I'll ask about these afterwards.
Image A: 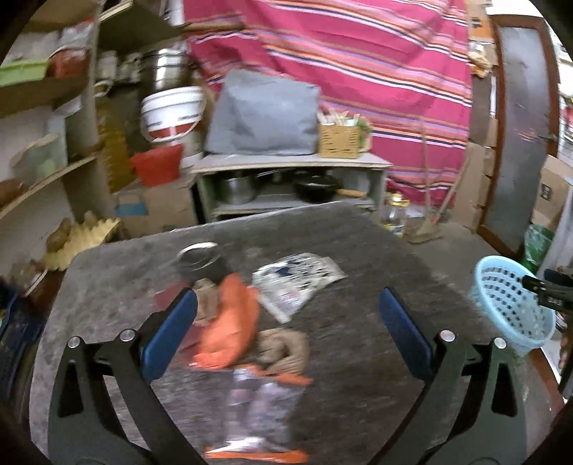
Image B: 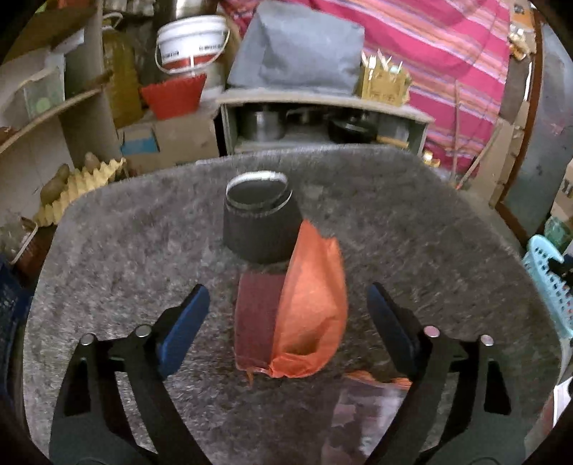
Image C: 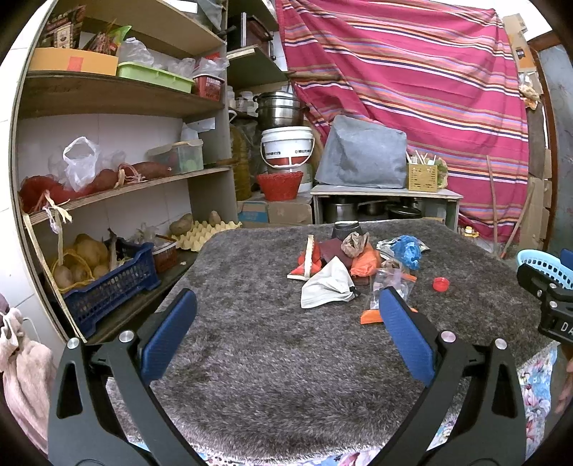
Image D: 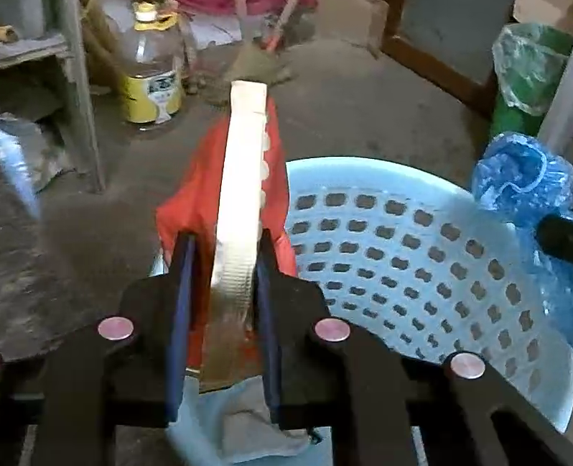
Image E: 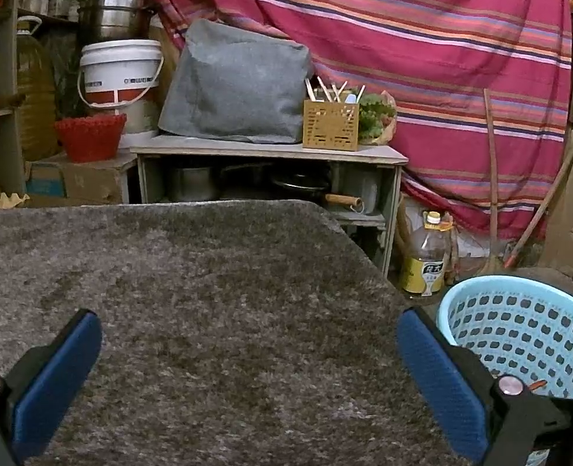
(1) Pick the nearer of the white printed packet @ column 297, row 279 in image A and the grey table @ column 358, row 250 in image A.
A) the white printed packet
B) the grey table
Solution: A
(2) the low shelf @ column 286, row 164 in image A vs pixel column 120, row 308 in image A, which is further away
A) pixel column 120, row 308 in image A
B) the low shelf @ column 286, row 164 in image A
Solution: B
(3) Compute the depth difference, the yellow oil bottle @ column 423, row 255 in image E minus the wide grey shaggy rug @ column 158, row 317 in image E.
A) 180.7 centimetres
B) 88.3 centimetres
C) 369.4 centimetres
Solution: B
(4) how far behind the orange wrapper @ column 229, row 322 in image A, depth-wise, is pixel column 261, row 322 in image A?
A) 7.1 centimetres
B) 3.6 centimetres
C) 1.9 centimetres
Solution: B
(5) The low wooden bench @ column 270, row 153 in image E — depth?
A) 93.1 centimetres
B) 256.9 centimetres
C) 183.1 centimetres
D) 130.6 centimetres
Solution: A
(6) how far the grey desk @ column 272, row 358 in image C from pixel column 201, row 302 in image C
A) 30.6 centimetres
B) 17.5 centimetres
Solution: B
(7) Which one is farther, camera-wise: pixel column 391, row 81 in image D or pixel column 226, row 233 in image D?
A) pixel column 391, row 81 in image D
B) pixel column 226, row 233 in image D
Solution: A
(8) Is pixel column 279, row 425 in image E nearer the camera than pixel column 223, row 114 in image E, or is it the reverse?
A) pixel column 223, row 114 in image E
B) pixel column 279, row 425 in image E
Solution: B
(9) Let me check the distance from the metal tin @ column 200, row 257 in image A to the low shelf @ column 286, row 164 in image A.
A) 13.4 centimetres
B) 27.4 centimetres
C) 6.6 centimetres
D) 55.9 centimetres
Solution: D
